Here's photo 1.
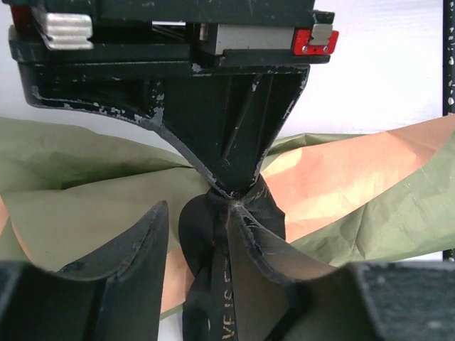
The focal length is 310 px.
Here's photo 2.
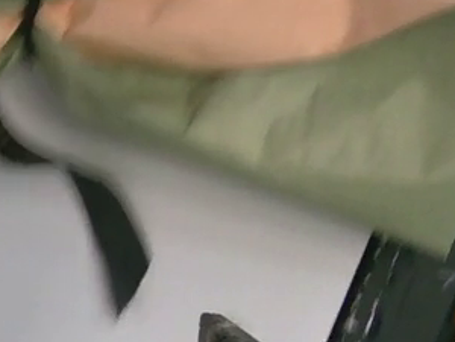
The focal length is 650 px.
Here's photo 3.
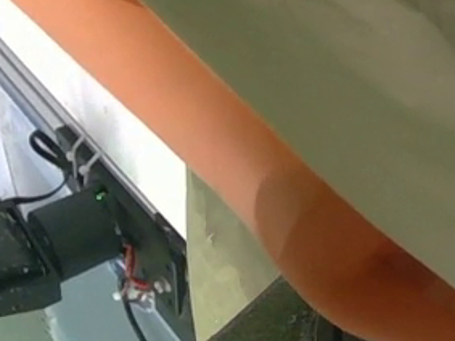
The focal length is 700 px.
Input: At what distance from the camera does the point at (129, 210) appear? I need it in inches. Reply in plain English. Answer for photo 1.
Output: It's roughly 8.0 inches from the lens.
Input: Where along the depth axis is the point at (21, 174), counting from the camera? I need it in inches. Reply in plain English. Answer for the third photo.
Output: Close to 33.9 inches.
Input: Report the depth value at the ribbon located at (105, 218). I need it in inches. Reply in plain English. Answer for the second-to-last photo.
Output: Roughly 13.0 inches.
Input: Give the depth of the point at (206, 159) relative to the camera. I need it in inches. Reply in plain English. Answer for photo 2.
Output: The depth is 12.0 inches.
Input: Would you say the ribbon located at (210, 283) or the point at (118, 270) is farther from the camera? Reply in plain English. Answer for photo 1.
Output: Farther: the ribbon located at (210, 283)
